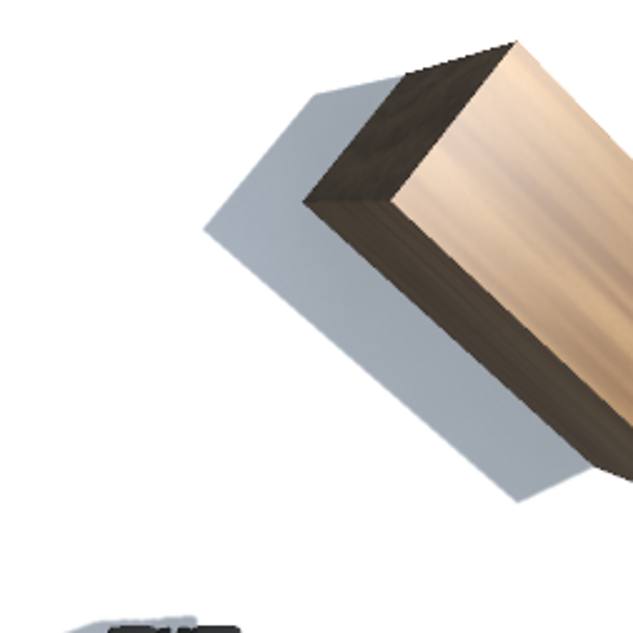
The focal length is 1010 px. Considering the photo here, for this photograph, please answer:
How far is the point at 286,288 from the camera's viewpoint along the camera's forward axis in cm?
17.5

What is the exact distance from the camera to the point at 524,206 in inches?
5.81

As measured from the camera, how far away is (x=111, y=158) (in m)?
0.162

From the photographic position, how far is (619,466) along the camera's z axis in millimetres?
186

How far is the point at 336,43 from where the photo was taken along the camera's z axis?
0.570ft

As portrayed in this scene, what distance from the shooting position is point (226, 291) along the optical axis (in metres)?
0.172

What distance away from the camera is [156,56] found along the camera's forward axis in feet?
0.536

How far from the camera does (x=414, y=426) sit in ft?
0.612
